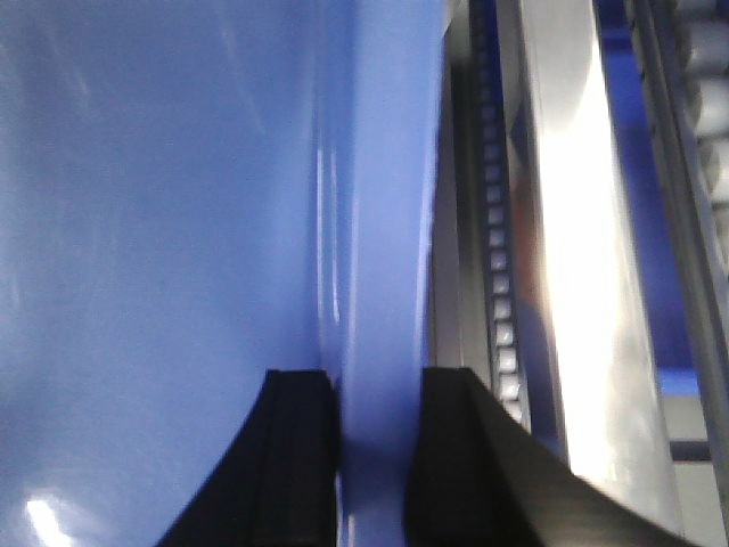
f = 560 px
Prompt: How far off is pixel (171, 514) from whoever took this picture?
Response: 0.200 metres

Prompt: Looking at this photo, what's the depth of pixel (381, 503)?
Response: 0.090 metres

Prompt: Tell me how far into the scene the tray floor seen at (149, 228) sits, measured from the camera.
Response: 0.208 metres

Prompt: Please estimate how far pixel (381, 503) lies from the tray floor seen at (149, 228).
Response: 0.151 metres

Prompt: From where the camera sits, does pixel (39, 349) lie nearer than pixel (281, 527)?
Response: nope

Prompt: In the actual world, pixel (250, 311) is how far from pixel (171, 514)?
Response: 0.075 metres

Prompt: From the camera, how far is pixel (250, 311)?
Response: 0.209 metres

